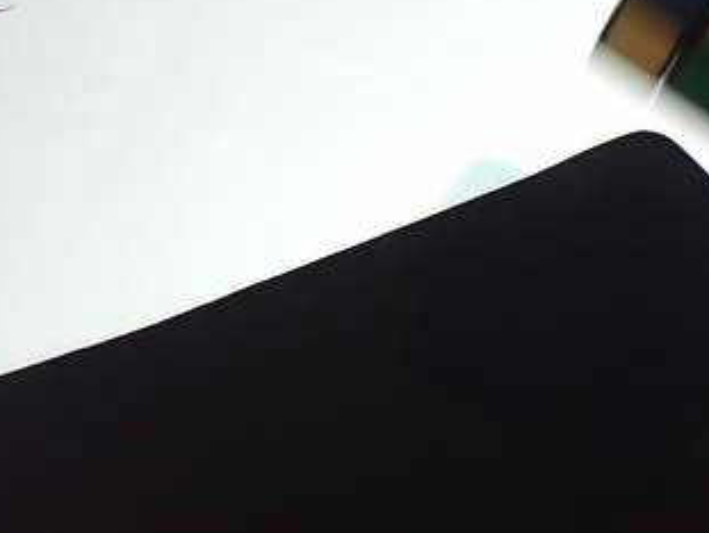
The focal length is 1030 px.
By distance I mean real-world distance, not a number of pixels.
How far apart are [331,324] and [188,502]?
86 millimetres

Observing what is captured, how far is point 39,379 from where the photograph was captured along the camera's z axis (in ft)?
1.208

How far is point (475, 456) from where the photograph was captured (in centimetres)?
36.4

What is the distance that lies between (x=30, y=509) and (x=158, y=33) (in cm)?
24.2

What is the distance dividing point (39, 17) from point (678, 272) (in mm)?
309

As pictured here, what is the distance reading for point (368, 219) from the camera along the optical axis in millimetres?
436

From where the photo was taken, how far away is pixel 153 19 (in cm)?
50.3

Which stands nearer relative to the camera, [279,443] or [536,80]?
[279,443]

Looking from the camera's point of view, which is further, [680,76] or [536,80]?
[536,80]

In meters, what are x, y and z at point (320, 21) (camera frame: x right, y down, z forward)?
(-0.017, -0.122, 0.518)

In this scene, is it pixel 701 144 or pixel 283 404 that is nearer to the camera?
pixel 283 404

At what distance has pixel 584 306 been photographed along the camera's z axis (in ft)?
1.354

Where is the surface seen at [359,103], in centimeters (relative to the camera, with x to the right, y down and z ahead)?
(0.2, -7.6, 48.2)

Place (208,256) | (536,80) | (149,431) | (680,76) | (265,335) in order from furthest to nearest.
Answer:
(536,80)
(208,256)
(265,335)
(149,431)
(680,76)

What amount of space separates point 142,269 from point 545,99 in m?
0.214

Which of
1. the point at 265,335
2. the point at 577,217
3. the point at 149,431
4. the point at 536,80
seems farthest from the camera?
the point at 536,80

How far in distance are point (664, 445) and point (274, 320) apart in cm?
15.2

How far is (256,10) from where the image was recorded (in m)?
0.518

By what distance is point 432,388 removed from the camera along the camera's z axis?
1.247ft

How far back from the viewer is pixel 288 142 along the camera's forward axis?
1.509ft

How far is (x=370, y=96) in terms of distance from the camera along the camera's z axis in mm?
486

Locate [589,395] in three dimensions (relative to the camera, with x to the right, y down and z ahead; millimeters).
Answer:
(88, 49, 385)

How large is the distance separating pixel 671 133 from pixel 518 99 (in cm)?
7.8
